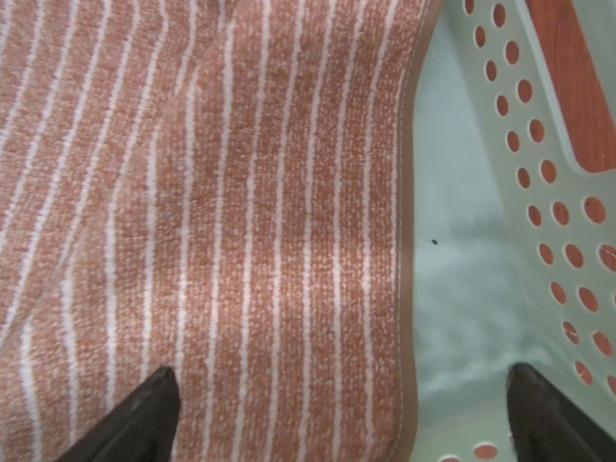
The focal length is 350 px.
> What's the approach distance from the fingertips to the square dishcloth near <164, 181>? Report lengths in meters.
0.054 meters.
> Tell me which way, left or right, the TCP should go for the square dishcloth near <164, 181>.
Left.
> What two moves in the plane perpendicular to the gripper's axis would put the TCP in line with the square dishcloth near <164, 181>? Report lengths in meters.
Left by 0.069 meters; up by 0.032 meters.
